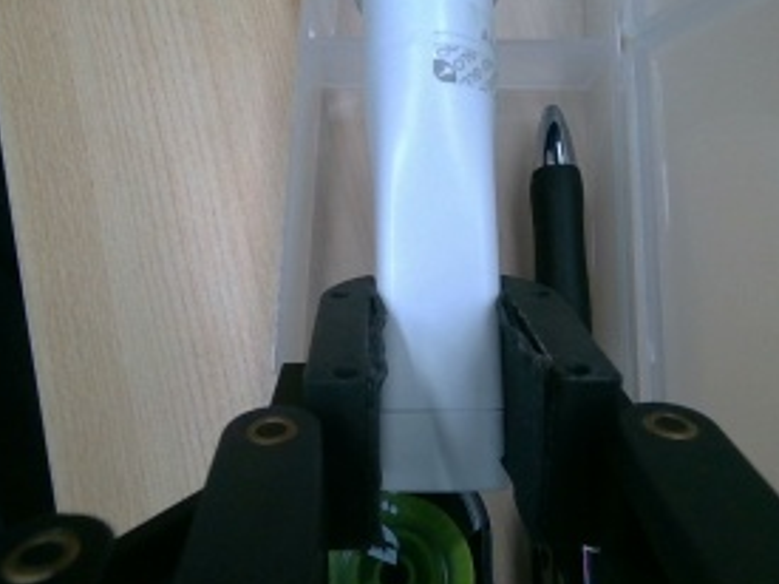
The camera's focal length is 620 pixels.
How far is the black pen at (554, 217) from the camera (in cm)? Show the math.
True span ~ 1.1 cm
Edge pixels: (534, 219), (582, 216)
Apparent span = sqrt((582 - 534)**2 + (219 - 216)**2) = 48 px
Distance from the camera = focal length * true span / apparent span = 620 * 1.1 / 48 = 14.2 cm
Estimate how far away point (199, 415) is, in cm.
14.2
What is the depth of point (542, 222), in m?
0.137
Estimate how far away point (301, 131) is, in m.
0.153
